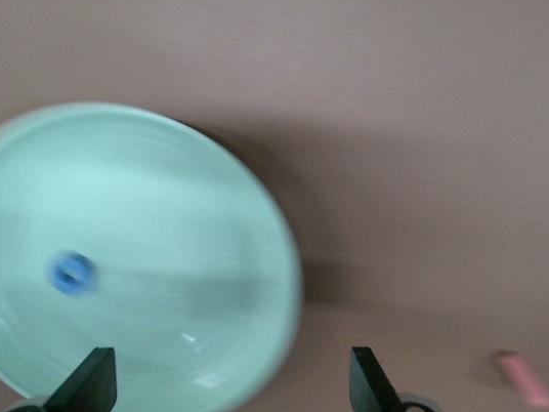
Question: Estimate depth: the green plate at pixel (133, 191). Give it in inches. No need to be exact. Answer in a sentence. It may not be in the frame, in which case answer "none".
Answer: It's about 9 inches away.

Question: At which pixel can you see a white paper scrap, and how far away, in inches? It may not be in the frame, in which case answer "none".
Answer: none

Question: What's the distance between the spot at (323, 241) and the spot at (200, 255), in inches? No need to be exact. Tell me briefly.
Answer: 3 inches or so.

